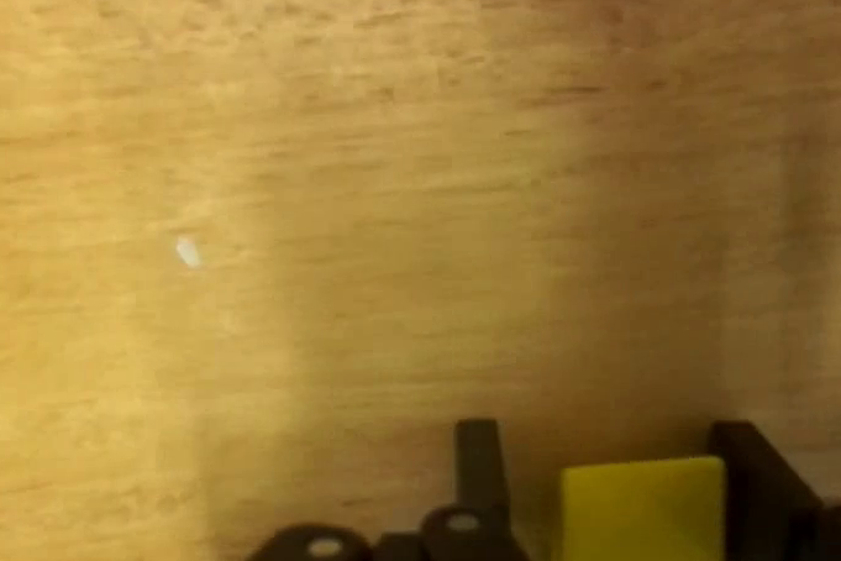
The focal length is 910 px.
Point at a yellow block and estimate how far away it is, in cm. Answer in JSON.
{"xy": [646, 506], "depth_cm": 15.3}
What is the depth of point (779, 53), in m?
0.15
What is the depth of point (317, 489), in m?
0.17
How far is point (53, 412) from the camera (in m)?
0.16
